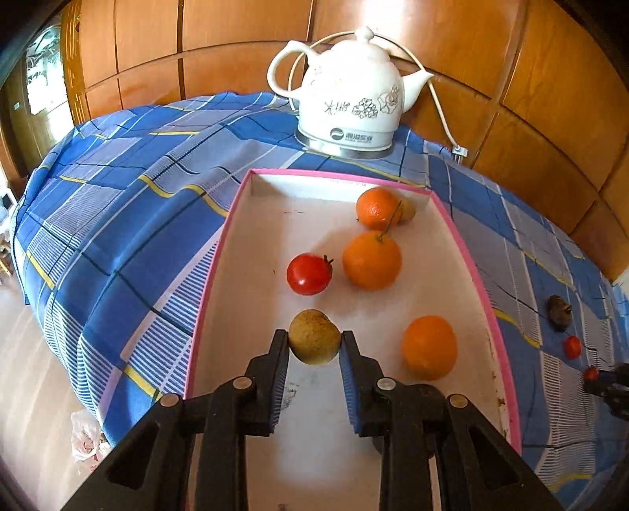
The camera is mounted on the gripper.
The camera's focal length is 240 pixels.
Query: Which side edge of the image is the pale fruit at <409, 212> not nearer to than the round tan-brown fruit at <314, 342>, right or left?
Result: Left.
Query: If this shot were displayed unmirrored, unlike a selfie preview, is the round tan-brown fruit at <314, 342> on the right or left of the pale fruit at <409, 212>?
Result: Left.
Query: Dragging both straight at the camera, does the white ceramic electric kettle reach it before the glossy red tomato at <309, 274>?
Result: No.
